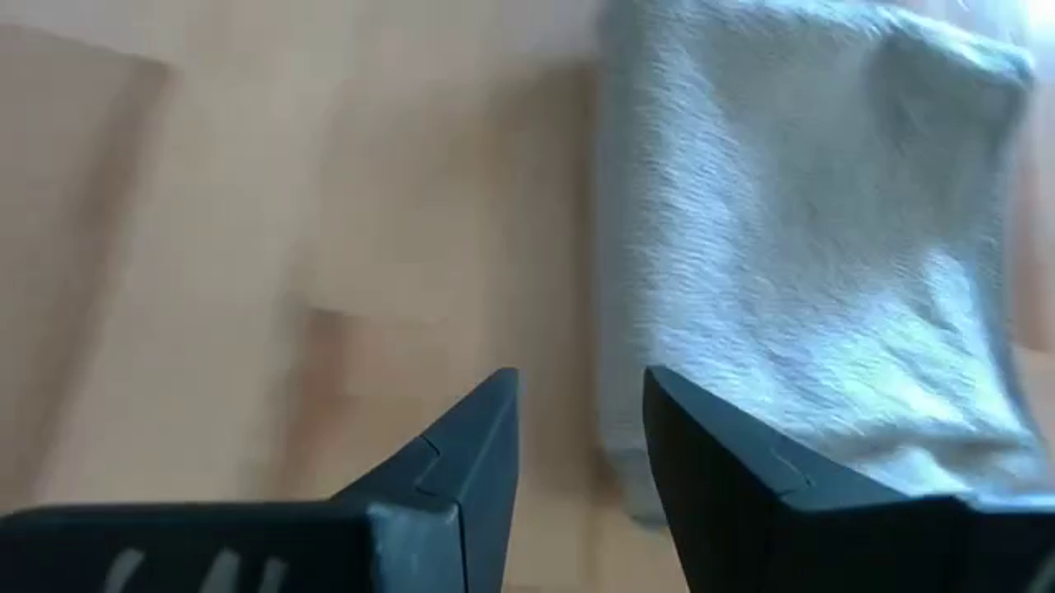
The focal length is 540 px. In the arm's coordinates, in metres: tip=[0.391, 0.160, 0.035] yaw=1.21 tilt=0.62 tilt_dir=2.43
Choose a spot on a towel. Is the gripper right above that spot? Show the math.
Towel: at (877, 208)
Spot straight below the gripper: (533, 397)
Gap right in the image ~ 0.121 m
Gap up in the image ~ 0.066 m
Image right, in the arm's axes = (cos(yaw), sin(yaw)) = (cos(1.21), sin(1.21)) = (0.353, 0.936)
Image up, in the arm's axes = (-sin(yaw), cos(yaw)) = (-0.936, 0.353)
Move = gap right * image right + gap up * image up = 0.121 * (0.353, 0.936) + 0.066 * (-0.936, 0.353) = (-0.019, 0.137) m
Target = tip + move = (0.391, 0.160) + (-0.019, 0.137) = (0.372, 0.297) m
Length of the move = sqrt((-0.019)**2 + 0.137**2) = 0.138 m
Lined up (within 0.02 m)? 0.138 >= 0.02, so no
